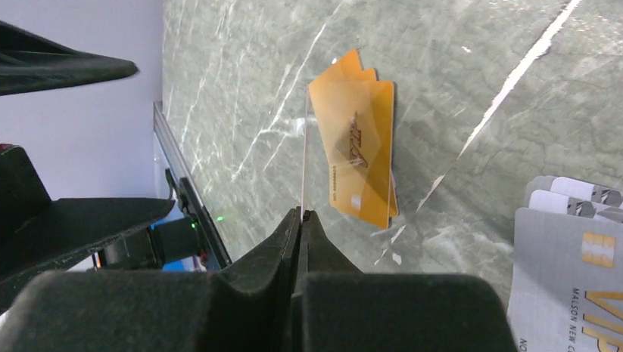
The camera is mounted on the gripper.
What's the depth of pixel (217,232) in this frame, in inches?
19.0 inches
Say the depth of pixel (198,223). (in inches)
19.9 inches
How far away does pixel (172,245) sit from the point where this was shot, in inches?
18.7 inches
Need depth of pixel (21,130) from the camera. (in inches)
22.0 inches
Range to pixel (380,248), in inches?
8.0 inches
